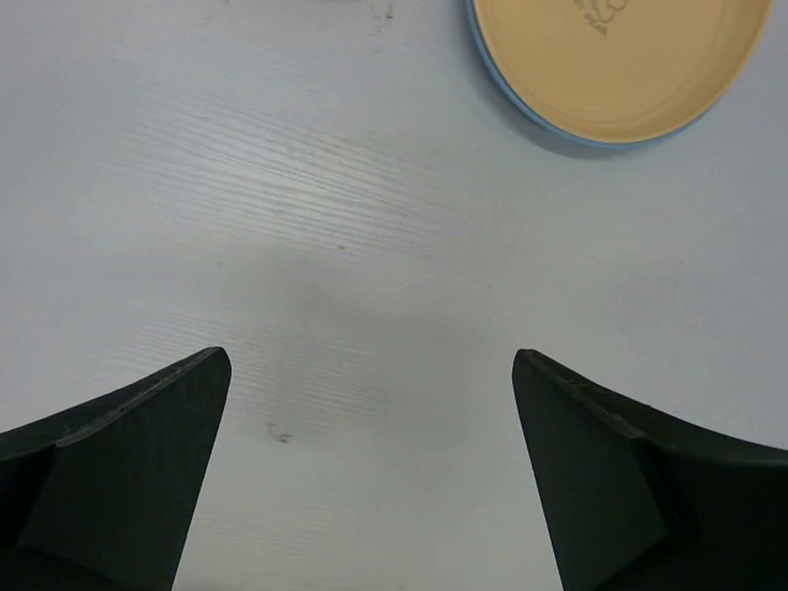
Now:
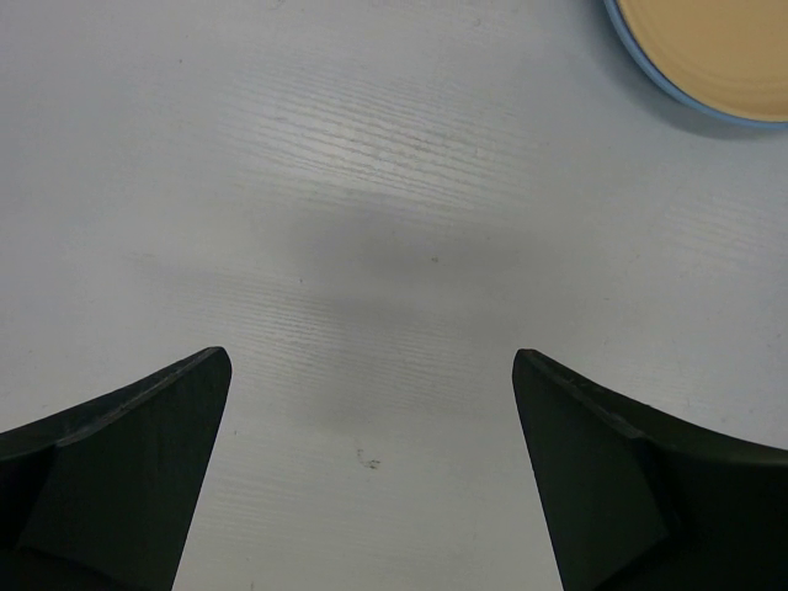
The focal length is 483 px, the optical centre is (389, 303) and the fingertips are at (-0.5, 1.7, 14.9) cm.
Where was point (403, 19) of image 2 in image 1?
[316, 42]
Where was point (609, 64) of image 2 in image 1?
[487, 95]
